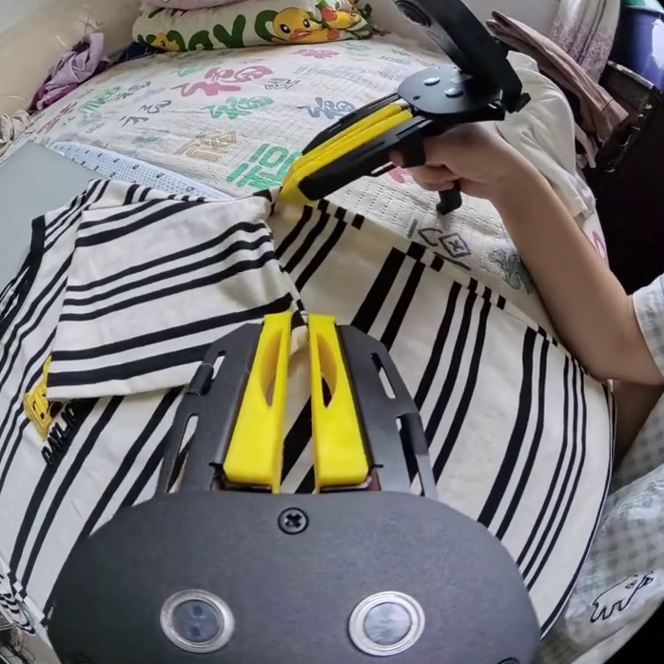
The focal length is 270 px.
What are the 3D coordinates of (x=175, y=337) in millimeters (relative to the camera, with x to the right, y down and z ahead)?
(-126, 6, 192)

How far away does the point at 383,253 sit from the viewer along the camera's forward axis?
0.820 ft

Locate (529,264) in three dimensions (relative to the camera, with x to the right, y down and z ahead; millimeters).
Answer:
(226, -70, 252)

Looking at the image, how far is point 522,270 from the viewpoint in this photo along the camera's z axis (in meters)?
0.275

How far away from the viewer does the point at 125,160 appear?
0.964 feet

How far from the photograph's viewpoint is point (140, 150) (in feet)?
0.999

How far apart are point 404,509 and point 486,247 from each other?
31.5 cm

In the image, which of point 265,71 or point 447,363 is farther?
point 265,71

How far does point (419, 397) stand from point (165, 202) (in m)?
0.313

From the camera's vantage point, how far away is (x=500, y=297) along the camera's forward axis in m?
0.253

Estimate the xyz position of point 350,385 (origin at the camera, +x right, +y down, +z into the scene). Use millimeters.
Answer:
(6, 18, 89)

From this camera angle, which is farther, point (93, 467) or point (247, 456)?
point (93, 467)

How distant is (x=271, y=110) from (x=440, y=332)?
44.8 centimetres

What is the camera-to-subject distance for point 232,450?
0.065 metres

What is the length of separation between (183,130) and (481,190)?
46.4 centimetres

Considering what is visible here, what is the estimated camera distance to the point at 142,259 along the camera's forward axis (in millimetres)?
215

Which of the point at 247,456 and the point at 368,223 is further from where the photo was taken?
the point at 368,223

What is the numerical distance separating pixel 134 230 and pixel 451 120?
307mm

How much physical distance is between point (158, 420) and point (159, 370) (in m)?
0.040

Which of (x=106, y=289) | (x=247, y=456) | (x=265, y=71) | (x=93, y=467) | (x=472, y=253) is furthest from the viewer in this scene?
(x=265, y=71)

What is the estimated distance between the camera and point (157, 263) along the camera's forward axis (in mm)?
215

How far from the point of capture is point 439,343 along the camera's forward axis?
219mm

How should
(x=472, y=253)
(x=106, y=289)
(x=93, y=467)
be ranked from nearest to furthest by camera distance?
(x=93, y=467) → (x=106, y=289) → (x=472, y=253)
